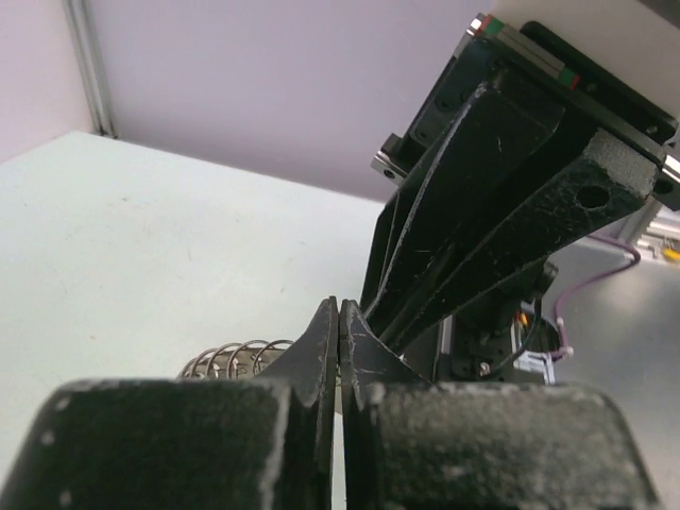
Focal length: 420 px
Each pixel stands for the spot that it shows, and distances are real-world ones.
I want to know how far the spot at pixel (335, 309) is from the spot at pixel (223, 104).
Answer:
That's roughly 0.742 meters.
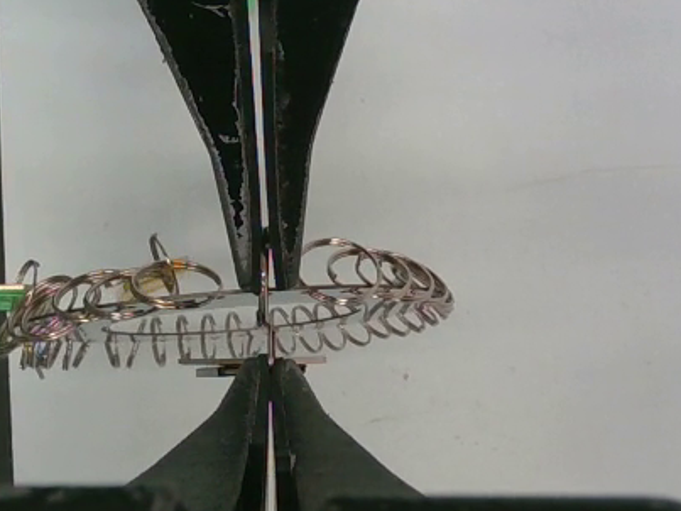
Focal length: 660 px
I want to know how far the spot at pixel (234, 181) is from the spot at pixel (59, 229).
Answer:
That's roughly 0.277 meters.
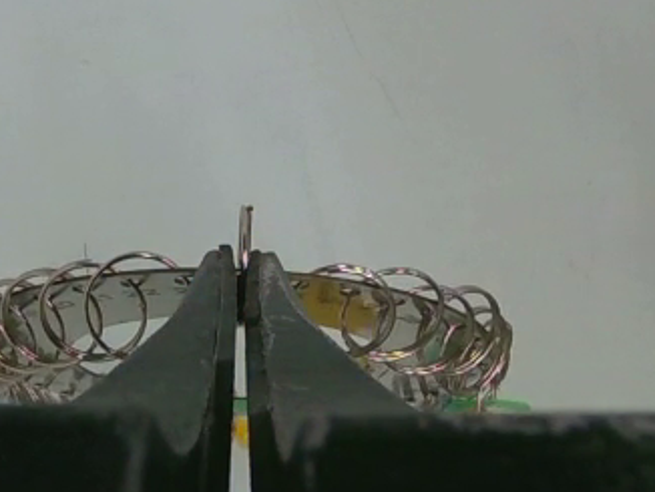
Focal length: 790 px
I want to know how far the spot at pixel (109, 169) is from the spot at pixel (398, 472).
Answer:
That's roughly 0.442 meters.
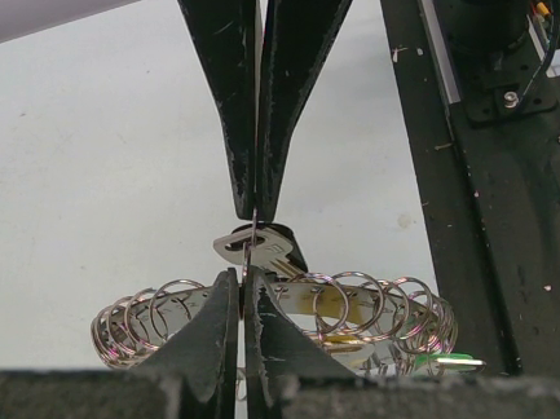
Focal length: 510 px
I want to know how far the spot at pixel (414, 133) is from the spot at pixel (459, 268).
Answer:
That's roughly 0.141 meters.
